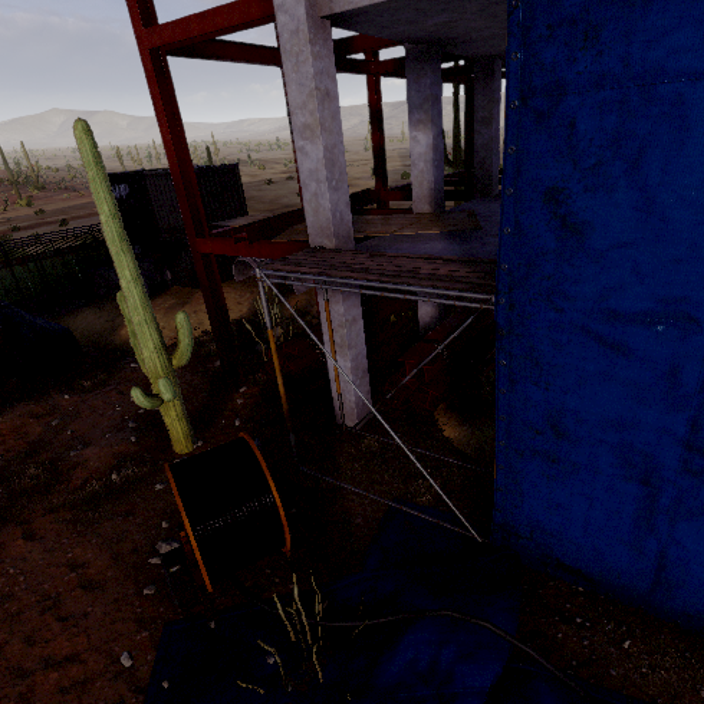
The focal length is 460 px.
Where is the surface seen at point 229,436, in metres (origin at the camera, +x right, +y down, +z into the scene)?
(-2.69, 1.87, 10.52)

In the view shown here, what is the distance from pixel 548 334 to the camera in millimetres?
4897

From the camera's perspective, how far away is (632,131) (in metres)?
3.75

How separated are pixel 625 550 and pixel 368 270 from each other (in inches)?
194

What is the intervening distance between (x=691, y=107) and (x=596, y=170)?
0.80 metres

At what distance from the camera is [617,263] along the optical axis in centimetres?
421

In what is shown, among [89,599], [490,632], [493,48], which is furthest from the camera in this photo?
[493,48]

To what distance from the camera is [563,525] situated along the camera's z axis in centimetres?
579

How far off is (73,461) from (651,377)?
10642mm

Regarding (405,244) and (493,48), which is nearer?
(405,244)

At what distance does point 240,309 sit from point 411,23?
1173 centimetres

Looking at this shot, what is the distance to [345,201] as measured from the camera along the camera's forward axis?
850 cm

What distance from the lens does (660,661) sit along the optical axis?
16.4 ft

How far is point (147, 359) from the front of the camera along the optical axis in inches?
362

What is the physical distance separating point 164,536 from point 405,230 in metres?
7.14

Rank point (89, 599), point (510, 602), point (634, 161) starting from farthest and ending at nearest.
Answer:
point (89, 599)
point (510, 602)
point (634, 161)

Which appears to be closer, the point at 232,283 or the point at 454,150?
the point at 232,283

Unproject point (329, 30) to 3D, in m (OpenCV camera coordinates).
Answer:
(-0.33, -5.17, 7.47)

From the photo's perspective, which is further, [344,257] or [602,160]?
[344,257]

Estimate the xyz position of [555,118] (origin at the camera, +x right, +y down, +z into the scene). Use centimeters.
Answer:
(187, -214, 406)

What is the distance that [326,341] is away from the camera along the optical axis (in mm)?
9600

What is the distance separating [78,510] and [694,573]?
961cm

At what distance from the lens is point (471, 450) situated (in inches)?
343
